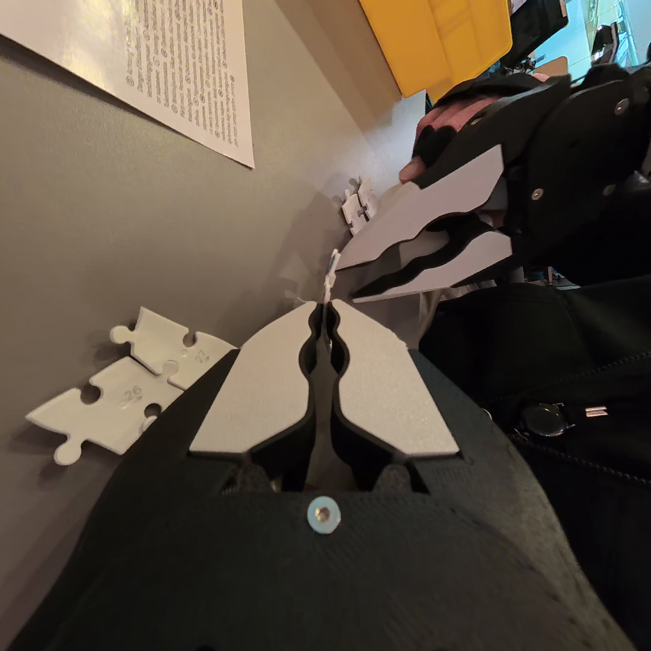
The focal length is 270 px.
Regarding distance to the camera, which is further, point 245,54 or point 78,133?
point 245,54

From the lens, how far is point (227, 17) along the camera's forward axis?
0.444ft

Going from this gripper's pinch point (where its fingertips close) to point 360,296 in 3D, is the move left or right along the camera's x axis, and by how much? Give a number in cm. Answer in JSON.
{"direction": "right", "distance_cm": 2.4}

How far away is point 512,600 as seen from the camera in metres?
0.040

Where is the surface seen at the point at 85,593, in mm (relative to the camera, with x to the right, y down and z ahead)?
(-38, 42, 43)

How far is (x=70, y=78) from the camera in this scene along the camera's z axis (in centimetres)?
8.7

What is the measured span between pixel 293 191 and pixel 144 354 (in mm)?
121

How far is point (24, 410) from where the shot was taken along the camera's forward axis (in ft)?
0.244

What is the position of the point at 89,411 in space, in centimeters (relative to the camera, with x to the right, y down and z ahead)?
(-7.2, 2.6, 8.3)

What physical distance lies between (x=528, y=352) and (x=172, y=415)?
30.1 centimetres

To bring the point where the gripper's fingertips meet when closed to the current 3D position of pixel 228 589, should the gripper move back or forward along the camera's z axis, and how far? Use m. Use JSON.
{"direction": "back", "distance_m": 0.102}

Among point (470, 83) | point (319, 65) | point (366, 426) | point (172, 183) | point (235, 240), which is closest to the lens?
point (366, 426)

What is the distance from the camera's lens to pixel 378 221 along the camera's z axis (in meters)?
0.152

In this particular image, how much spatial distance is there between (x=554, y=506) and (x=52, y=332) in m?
0.314

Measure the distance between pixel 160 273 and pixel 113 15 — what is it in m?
0.091

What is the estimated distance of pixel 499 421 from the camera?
24.9cm

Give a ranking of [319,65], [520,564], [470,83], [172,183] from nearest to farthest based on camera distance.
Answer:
[520,564], [172,183], [470,83], [319,65]

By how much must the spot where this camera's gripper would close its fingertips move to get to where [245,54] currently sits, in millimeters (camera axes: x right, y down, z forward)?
(-42, -132, 0)

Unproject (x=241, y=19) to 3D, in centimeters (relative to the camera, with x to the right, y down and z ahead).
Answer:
(-4.4, -15.9, 14.2)

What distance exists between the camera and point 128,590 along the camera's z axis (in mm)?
41

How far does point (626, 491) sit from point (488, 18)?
38.8cm

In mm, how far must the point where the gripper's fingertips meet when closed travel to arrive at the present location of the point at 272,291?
29

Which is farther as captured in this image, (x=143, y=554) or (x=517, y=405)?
(x=517, y=405)

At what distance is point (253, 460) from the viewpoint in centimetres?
6.3

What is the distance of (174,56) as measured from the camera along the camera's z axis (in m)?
0.113

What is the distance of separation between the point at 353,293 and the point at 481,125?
0.109 metres

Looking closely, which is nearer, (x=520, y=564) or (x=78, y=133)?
(x=520, y=564)
